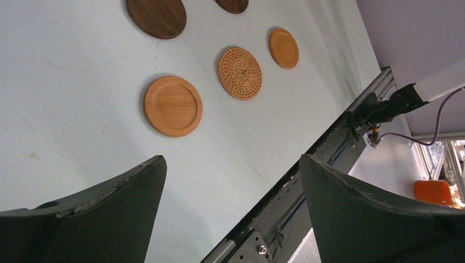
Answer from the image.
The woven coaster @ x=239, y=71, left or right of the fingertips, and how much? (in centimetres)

1.2 cm right

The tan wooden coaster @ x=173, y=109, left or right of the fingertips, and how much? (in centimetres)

8.6 cm left

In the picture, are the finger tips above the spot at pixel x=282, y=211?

yes

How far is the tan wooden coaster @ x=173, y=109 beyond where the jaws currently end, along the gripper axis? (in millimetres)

163 mm

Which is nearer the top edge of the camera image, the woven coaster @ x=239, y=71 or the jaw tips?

the woven coaster @ x=239, y=71

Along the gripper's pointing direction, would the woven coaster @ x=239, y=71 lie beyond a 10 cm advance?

yes

